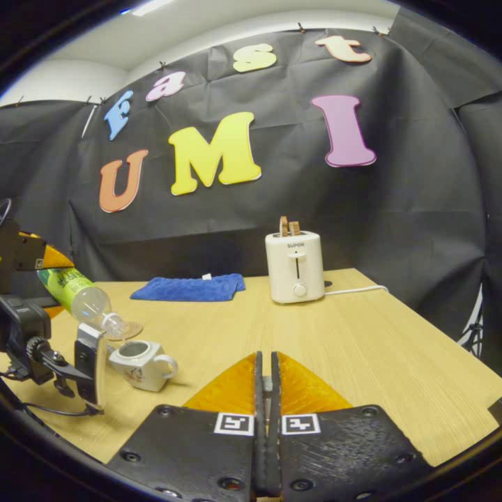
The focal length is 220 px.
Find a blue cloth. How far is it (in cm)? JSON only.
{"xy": [170, 290], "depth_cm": 62.3}
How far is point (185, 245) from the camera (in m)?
0.77
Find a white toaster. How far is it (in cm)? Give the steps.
Pixel: (293, 249)
Endpoints: (268, 269), (322, 264)
Size in pixels = sqrt((322 - 268)**2 + (269 - 264)**2) = 54 px
Real size ~ 12.0 cm
Distance from the camera = focal length * real size / size in pixels = 220 * 12.0 / 54 = 48.9 cm
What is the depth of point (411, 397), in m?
0.15
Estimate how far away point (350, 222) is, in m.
0.65
